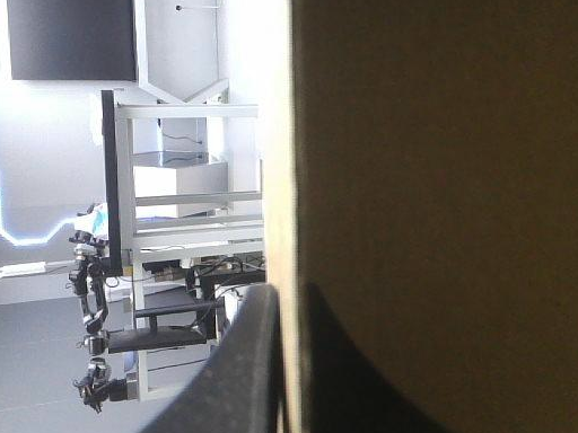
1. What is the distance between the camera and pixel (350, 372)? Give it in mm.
It's about 83 mm away.
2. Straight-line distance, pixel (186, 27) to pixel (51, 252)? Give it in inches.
My estimate is 95.0 in.
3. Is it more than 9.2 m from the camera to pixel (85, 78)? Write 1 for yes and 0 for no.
0
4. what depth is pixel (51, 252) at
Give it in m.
It's roughly 4.777 m from the lens.
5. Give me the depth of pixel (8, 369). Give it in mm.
3964 mm.
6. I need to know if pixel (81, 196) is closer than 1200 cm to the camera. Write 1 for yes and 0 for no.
1
